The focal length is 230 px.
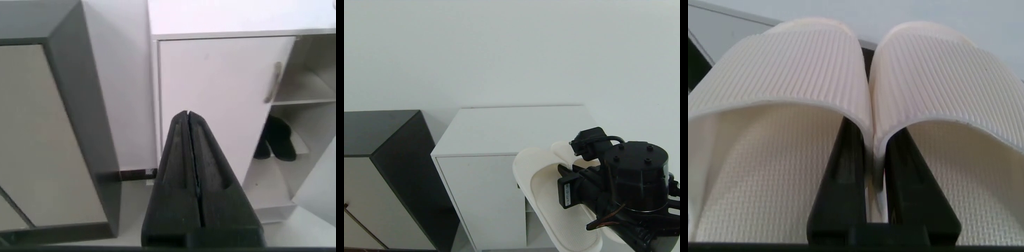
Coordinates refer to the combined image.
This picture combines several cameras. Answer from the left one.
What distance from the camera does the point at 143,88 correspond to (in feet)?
2.647

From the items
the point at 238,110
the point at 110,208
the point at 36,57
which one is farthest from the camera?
the point at 110,208

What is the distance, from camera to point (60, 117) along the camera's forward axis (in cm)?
49.5

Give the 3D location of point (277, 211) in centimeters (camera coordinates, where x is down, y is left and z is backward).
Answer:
(35.0, -44.4, -91.7)

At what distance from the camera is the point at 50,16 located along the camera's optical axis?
0.473 meters

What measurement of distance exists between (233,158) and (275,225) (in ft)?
1.688

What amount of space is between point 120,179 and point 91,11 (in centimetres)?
73.0

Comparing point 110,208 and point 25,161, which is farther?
point 110,208

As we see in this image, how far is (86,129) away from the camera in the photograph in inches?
23.52

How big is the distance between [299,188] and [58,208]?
0.825 meters

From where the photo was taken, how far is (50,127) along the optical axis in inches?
20.07

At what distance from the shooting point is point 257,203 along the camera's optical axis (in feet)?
2.805

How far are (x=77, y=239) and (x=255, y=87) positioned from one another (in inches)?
33.51

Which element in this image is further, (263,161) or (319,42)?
(263,161)

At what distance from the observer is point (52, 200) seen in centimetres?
69.4

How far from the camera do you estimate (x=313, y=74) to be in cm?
71.1

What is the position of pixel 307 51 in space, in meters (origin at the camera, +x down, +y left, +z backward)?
(-0.247, -0.463, -0.751)
